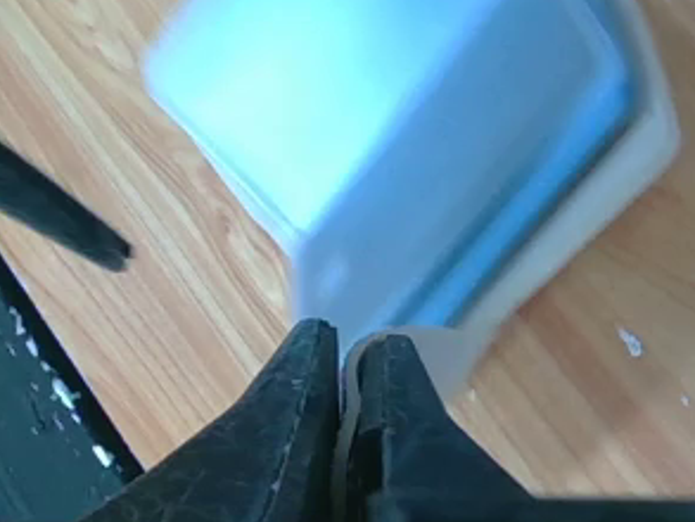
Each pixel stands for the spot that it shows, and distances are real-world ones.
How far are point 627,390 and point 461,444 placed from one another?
12.6cm

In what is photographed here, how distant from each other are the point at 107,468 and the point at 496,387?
0.133 m

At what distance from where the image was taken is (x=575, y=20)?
0.658 feet

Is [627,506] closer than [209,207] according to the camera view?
Yes

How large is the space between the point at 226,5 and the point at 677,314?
12.8cm

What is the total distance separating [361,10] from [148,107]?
0.080 meters

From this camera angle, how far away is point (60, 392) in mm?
315

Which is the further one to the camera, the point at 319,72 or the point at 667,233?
the point at 319,72

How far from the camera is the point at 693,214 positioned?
0.661 ft

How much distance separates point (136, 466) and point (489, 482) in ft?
0.748

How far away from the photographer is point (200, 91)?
257mm

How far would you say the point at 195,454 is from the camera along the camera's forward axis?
9.7 centimetres

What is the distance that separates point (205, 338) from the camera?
0.915ft

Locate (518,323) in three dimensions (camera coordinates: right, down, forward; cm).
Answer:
(3.8, 1.4, 22.6)

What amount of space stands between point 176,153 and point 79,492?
11.2 centimetres

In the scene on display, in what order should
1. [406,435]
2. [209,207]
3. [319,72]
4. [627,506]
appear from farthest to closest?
[209,207]
[319,72]
[406,435]
[627,506]

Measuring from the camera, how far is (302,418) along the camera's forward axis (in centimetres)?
10.4

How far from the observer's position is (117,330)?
0.298 m

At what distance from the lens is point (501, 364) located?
22.9 centimetres

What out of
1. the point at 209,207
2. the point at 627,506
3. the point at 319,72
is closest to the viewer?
the point at 627,506

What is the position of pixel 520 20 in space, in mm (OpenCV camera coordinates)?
(36, -49, 205)

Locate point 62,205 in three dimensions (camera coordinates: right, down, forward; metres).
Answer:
(-0.035, -0.007, 0.127)
